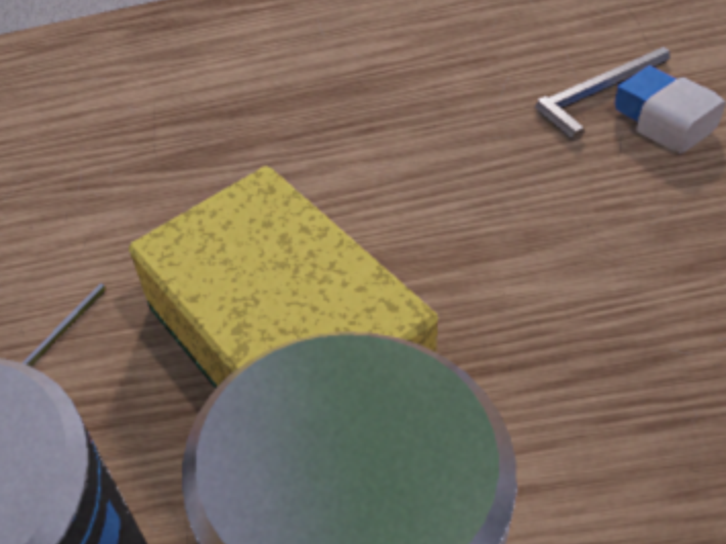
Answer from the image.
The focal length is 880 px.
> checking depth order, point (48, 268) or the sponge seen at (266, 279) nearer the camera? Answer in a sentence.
Weighing point (48, 268) against the sponge seen at (266, 279) for camera distance, the nearer is the sponge seen at (266, 279).
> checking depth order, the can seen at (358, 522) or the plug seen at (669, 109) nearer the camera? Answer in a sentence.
Weighing the can seen at (358, 522) against the plug seen at (669, 109) for camera distance, the nearer is the can.
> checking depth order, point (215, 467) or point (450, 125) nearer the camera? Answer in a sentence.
Weighing point (215, 467) against point (450, 125) for camera distance, the nearer is point (215, 467).
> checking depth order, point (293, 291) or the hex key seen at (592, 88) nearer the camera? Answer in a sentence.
Weighing point (293, 291) against the hex key seen at (592, 88) for camera distance, the nearer is point (293, 291).
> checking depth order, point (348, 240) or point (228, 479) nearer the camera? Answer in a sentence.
Weighing point (348, 240) against point (228, 479) for camera distance, the nearer is point (228, 479).
